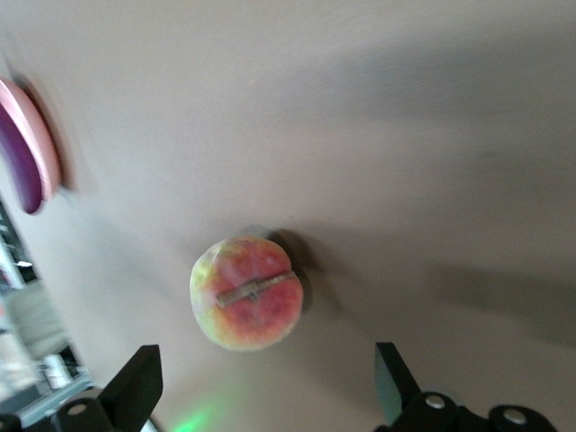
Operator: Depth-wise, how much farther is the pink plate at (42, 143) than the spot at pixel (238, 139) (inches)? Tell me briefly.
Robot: Roughly 9.9 inches farther from the camera.
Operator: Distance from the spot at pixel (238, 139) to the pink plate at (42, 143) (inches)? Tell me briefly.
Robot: Around 15.7 inches.
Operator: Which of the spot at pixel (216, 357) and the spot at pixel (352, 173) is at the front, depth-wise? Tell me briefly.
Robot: That's the spot at pixel (352, 173).
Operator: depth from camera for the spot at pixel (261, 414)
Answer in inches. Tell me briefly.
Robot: Somewhere near 15.2 inches.
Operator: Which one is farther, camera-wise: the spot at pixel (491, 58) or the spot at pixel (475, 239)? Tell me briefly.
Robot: The spot at pixel (475, 239) is the more distant one.
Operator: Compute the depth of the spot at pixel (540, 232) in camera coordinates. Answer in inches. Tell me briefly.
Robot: About 5.8 inches from the camera.
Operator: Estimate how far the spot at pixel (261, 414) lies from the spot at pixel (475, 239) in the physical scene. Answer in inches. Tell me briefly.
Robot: I'd say 12.6 inches.
